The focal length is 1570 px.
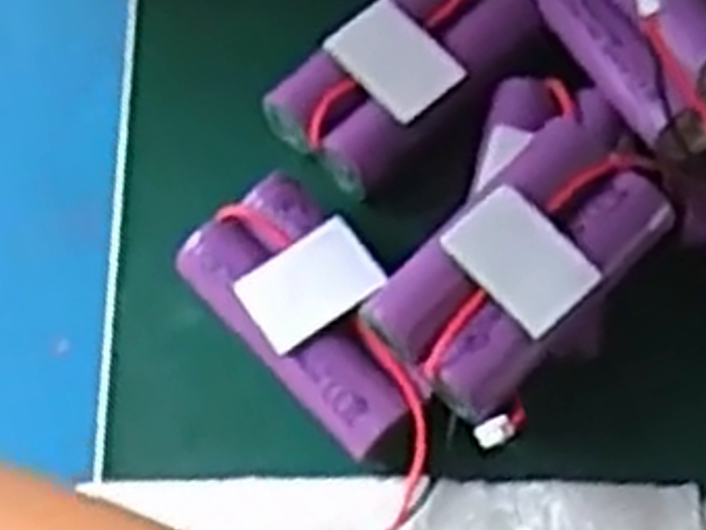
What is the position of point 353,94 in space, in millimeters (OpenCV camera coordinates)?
(0, -42, 385)

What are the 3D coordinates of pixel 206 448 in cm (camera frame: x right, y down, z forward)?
(-3.4, 4.3, 37.0)

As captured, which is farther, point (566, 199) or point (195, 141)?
point (195, 141)

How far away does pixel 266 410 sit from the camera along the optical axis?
37.2cm

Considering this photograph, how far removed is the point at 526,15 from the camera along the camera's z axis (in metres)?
0.40

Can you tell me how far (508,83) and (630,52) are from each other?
0.03 m

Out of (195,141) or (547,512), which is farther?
(195,141)

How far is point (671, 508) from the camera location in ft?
1.16

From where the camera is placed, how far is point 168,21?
41.4 centimetres

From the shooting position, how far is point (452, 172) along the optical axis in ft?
1.27

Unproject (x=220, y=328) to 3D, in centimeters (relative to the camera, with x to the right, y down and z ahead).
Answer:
(-3.2, 1.5, 38.3)

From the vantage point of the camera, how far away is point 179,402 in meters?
0.38

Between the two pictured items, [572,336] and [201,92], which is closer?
[572,336]

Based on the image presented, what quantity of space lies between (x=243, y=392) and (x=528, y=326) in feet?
0.25

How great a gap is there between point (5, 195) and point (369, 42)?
827 millimetres

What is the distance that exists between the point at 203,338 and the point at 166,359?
1.0cm

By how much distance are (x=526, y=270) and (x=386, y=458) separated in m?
0.05

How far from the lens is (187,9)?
0.41 m

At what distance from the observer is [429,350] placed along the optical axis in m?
0.35

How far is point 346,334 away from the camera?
357 mm
